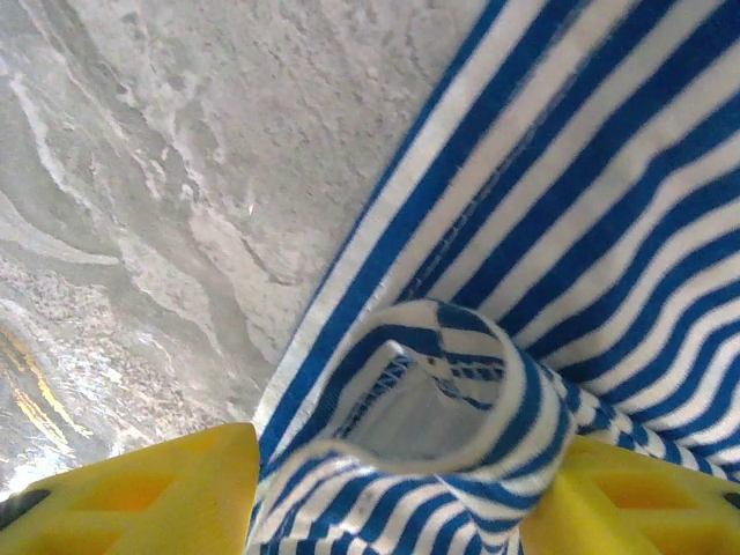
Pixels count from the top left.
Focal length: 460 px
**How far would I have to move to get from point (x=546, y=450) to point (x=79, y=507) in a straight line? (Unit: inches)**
2.6 inches.

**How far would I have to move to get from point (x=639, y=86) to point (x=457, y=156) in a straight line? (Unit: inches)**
1.2 inches.

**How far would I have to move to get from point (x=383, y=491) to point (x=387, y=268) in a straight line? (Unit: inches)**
2.2 inches.

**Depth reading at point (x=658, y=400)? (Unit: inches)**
3.8 inches.

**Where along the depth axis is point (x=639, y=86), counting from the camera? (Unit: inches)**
2.7 inches.

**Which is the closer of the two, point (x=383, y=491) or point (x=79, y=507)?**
Point (x=79, y=507).

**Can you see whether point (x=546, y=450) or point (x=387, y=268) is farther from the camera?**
Point (x=387, y=268).

